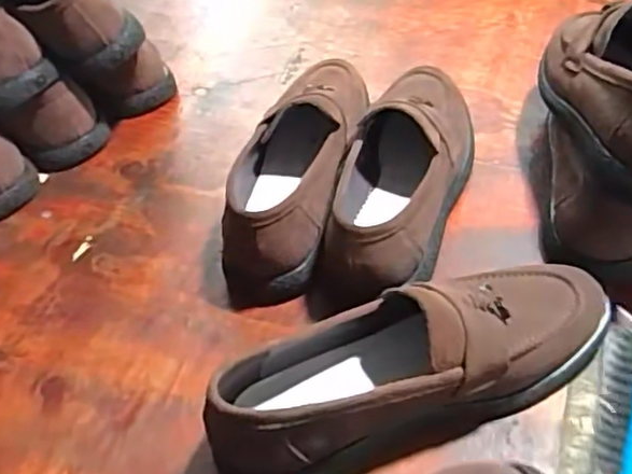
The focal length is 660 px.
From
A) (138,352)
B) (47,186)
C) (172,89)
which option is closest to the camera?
(138,352)

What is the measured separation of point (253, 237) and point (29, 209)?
25.7 centimetres

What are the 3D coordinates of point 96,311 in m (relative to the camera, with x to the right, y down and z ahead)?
(-0.170, 0.057, 0.539)

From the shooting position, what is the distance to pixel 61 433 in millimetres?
475

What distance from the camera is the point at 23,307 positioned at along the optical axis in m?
0.554

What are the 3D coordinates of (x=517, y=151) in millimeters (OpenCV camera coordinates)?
(190, -81, 602)

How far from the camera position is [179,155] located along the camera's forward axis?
0.652 metres

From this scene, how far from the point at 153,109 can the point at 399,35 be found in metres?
0.286

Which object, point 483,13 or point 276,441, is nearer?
point 276,441

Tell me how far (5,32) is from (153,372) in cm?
31.7

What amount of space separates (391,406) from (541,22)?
523mm

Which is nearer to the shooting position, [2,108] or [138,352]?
[138,352]

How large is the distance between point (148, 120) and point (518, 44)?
1.334 ft

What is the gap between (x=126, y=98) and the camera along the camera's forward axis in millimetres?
682

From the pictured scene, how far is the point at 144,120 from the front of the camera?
694mm

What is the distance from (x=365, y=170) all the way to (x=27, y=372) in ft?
0.974

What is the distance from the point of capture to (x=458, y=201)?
1.836 feet

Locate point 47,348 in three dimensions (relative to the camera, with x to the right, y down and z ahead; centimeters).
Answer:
(-19.7, 8.1, 52.0)

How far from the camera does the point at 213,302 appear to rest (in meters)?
0.531

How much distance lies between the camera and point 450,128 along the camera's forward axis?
0.548 metres

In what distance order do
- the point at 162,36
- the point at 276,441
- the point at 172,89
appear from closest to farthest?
the point at 276,441 → the point at 172,89 → the point at 162,36

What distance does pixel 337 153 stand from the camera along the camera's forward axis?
0.540m

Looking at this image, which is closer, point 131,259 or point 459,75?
point 131,259
